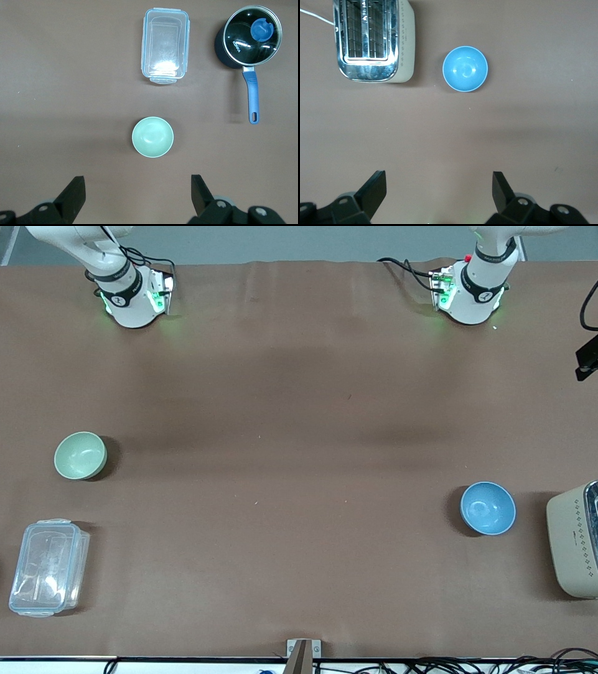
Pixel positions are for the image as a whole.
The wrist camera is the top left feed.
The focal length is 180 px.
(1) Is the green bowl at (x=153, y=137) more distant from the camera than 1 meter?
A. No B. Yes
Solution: A.
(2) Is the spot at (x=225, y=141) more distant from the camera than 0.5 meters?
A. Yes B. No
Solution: A.
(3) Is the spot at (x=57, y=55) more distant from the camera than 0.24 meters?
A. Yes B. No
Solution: A.
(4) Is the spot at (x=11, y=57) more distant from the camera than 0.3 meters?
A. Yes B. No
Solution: A.
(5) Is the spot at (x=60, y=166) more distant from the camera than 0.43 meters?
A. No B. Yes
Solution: B.
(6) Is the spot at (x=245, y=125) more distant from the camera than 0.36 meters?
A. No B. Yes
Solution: B.
